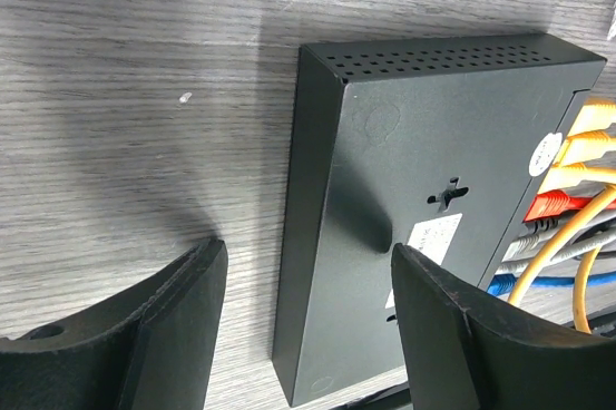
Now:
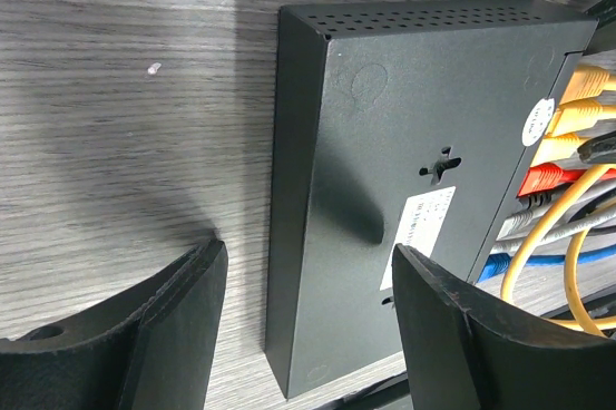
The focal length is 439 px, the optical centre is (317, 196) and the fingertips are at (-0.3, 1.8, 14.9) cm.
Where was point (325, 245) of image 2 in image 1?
[335, 264]
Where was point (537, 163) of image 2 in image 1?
[544, 190]
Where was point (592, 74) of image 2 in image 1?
[601, 107]
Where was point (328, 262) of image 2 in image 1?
[337, 279]
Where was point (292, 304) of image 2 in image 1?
[301, 315]
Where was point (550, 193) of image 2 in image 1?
[557, 218]
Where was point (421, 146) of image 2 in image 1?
[430, 177]
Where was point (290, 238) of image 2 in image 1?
[301, 254]
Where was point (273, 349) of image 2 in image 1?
[280, 356]
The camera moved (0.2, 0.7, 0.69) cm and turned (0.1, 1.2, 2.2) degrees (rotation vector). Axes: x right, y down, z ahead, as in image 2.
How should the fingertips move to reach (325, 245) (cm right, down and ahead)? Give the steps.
Match in image 1: (335, 264)
Lens distortion: small
Corrected for the turn = (335, 264) rotated by (-0.1, -1.2, -2.2) degrees = (328, 264)
Parallax in y = 264 − 245 = 19 px
Pixels from centre = 264 − 196 = 68 px
Depth = (focal length × move down − pixels from centre × move ahead) / parallax = (439 × 0.7 − 68 × 0.69) / 19 = (307.3 − 46.92) / 19 = 260.38 / 19 = 13.7 cm
Right of the camera = (x − centre x) × depth / focal length = (325 − 317) × 13.7 / 439 = 0.2 cm
Down from the camera = (y − centre y) × depth / focal length = (245 − 196) × 13.7 / 439 = 1.5 cm
From the fingertips = (right, down, depth) − fingertips = (0.2, 1.5, 13.7) − (-0.3, 1.8, 14.9) = (0.5, -0.3, -1.2) cm
Is that point where the fingertips would close? maybe
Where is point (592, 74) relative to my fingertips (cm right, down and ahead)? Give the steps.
Match in image 1: (601, 107)
Lens distortion: small
Corrected for the turn = (601, 107) rotated by (-0.1, -1.2, -2.2) degrees = (584, 98)
Parallax in y = 98 − 74 = 24 px
Pixels from centre = 98 − 196 = -98 px
Depth = (focal length × move down − pixels from centre × move ahead) / parallax = (439 × 0.7 − (-98) × 0.69) / 24 = (307.3 − (-67.62)) / 24 = 374.92 / 24 = 15.6 cm
Right of the camera = (x − centre x) × depth / focal length = (592 − 317) × 15.6 / 439 = 9.8 cm
Down from the camera = (y − centre y) × depth / focal length = (74 − 196) × 15.6 / 439 = -4.3 cm
From the fingertips = (right, down, depth) − fingertips = (9.8, -4.3, 15.6) − (-0.3, 1.8, 14.9) = (10.1, -6.1, 0.7) cm
Is that point where the fingertips would close? no
